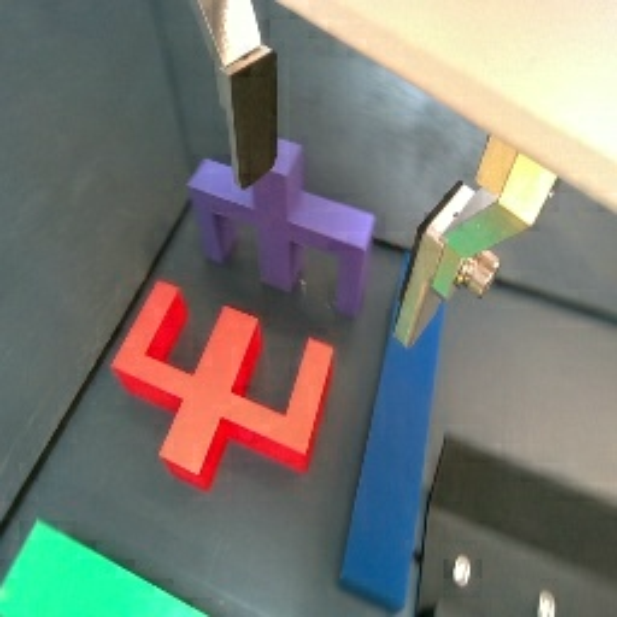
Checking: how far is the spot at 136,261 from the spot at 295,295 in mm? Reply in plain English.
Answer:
I get 149 millimetres.
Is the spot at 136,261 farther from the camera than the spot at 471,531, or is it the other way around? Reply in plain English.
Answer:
I think the spot at 136,261.
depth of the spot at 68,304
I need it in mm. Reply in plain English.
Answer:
301 millimetres.
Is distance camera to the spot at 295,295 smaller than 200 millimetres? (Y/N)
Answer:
N
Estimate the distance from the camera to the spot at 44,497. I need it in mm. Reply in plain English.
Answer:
I'd estimate 268 millimetres.
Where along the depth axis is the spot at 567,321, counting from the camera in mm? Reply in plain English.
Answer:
Somewhere near 333 millimetres.
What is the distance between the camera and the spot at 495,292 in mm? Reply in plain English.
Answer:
About 348 millimetres from the camera.
